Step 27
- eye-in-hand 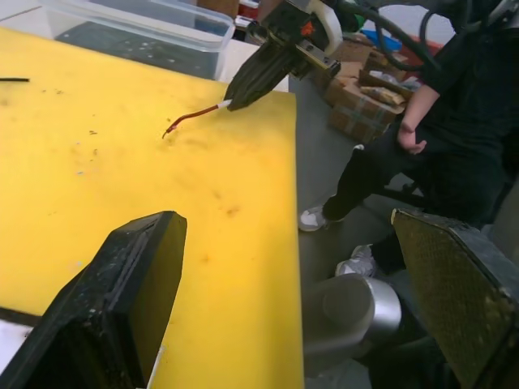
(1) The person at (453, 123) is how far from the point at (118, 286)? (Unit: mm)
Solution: 1229
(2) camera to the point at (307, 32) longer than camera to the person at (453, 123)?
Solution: no
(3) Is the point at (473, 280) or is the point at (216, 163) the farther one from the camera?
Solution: point at (216, 163)
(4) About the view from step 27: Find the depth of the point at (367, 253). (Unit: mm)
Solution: 1146
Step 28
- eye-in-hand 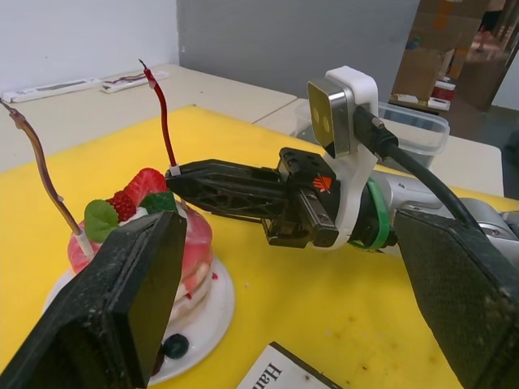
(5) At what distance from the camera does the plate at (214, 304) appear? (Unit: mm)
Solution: 213
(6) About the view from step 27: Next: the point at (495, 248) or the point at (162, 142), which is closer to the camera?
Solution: point at (495, 248)
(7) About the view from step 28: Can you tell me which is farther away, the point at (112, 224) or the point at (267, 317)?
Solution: point at (267, 317)
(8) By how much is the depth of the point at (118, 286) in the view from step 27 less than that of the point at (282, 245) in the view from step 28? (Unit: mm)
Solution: 151
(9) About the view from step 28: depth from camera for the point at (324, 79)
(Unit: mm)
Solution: 177
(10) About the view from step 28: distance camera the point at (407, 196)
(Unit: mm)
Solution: 209
